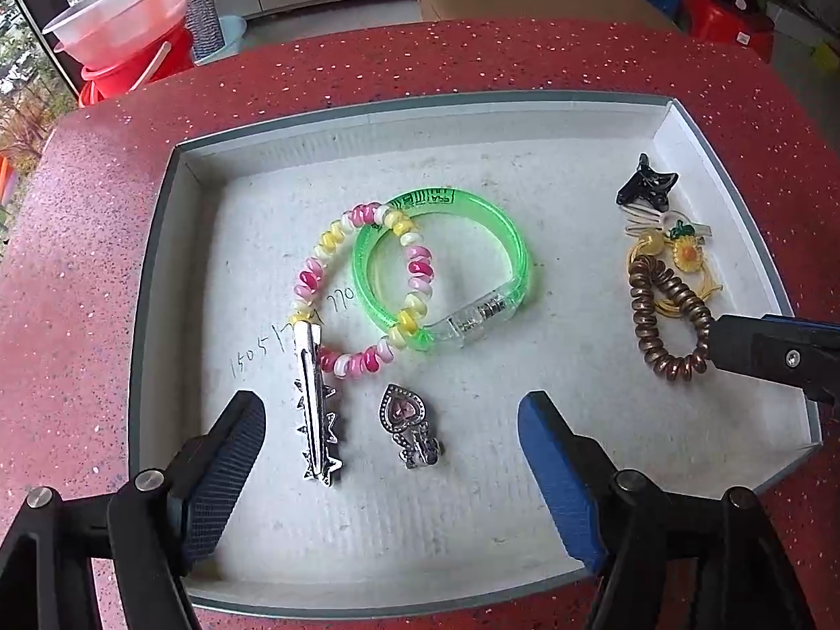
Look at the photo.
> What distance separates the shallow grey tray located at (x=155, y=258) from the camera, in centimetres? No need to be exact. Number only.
16
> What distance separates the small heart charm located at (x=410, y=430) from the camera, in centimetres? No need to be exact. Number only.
15
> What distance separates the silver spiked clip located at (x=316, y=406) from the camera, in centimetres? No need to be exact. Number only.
15
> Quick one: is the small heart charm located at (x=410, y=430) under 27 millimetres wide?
yes
